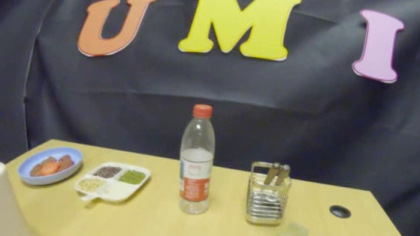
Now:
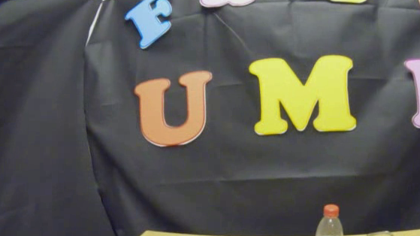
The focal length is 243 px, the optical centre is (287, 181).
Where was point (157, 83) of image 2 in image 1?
[108, 2]
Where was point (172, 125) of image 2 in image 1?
[105, 37]
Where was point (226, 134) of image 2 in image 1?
[150, 49]
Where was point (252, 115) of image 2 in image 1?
[180, 32]
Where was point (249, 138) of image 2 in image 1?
[171, 54]
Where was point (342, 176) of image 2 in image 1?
[258, 105]
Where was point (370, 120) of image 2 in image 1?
[304, 56]
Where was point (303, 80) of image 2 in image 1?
[242, 7]
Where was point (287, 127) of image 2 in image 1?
[212, 47]
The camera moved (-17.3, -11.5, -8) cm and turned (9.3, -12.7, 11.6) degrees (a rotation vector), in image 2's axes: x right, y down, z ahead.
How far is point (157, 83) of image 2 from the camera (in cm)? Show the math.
Same point in image 1: (108, 2)
Lens distortion: too large to triangulate
Depth: about 75.6 cm
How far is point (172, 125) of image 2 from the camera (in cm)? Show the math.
Same point in image 1: (105, 37)
Lens distortion: too large to triangulate
Depth: about 80.4 cm
